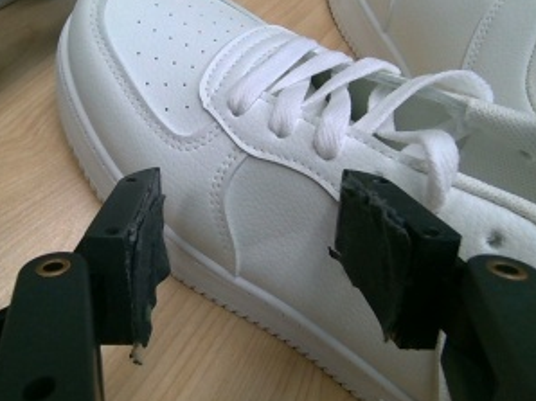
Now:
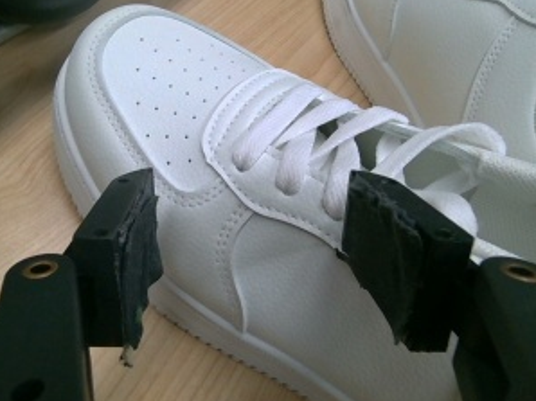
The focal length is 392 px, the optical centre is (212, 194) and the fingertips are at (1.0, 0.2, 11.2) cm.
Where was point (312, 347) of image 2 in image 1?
[305, 292]
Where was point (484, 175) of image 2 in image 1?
[472, 122]
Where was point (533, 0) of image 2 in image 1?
out of view
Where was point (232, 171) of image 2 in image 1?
[228, 116]
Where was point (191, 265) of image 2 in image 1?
[186, 208]
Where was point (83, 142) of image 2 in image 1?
[85, 92]
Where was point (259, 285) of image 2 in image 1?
[252, 226]
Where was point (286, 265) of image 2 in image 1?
[278, 206]
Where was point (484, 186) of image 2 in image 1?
[473, 134]
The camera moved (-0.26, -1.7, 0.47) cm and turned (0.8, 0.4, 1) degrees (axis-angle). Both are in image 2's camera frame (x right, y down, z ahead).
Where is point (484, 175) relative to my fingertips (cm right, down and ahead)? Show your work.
Same point in image 1: (472, 122)
Lens distortion: small
Corrected for the turn = (472, 122) rotated by (-0.8, -0.4, -1) degrees = (466, 123)
Shift in y = 123 − 175 = -52 px
Pixels from centre = 123 − 194 = -71 px
Depth = (focal length × move down − pixels from centre × move ahead) / shift = (392 × (-1.7) − (-71) × 0.47) / (-52) = (-666.4 − (-33.37)) / (-52) = -633.03 / (-52) = 12.2 cm
Right of the camera = (x − centre x) × depth / focal length = (484 − 212) × 12.2 / 392 = 8.5 cm
Down from the camera = (y − centre y) × depth / focal length = (175 − 194) × 12.2 / 392 = -0.6 cm
From the fingertips = (right, down, depth) − fingertips = (8.5, -0.6, 12.2) − (1.0, 0.2, 11.2) = (7.5, -0.8, 1.0) cm
Between the fingers? no
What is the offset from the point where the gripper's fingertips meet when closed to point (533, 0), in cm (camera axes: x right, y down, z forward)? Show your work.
Same point in image 1: out of view, so can't triangulate
Depth ≈ 19.9 cm
Right of the camera ≈ 16.5 cm
Down from the camera ≈ -9.9 cm
From the fingertips = (right, down, depth) − fingertips = (16.5, -9.9, 19.9) − (1.0, 0.2, 11.2) = (15.5, -10.1, 8.7) cm
Between the fingers? no
